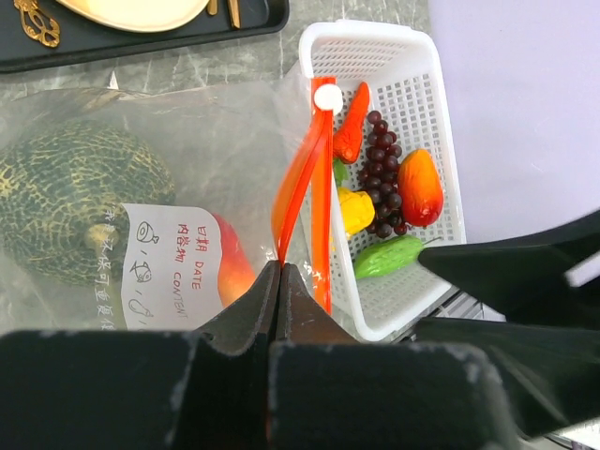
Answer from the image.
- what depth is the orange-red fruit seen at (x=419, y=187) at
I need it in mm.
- about 496 millimeters
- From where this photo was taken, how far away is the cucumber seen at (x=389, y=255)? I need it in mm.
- about 523 millimeters
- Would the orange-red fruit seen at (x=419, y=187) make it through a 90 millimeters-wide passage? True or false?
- true
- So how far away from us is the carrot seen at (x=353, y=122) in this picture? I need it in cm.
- about 49.8 centimeters
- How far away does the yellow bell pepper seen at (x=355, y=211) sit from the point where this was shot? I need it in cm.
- about 46.3 centimeters
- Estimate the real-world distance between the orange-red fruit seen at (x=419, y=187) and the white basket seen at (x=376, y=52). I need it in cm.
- about 18.3 centimeters
